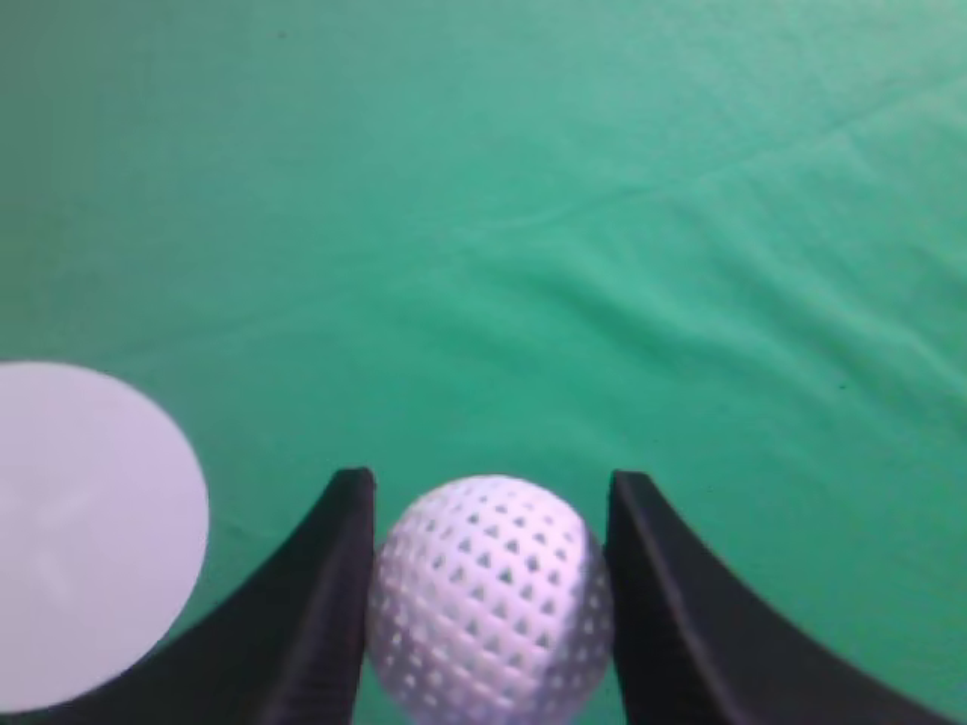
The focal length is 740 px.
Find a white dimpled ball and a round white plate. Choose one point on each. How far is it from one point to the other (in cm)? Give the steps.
White dimpled ball: at (493, 610), depth ≈ 9.6 cm
Round white plate: at (83, 538), depth ≈ 26.1 cm
Offset in the image plane ≈ 14.5 cm
Depth offset = 26.1 - 9.6 = 16.5 cm
Distance = sqrt(offset in the image plane^2 + depth offset^2) = sqrt(14.5^2 + 16.5^2) = 22.0 cm
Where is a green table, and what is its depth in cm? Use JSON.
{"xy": [576, 257], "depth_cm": 30.4}
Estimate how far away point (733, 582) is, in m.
0.087
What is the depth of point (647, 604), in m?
0.090
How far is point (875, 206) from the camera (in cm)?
32.2
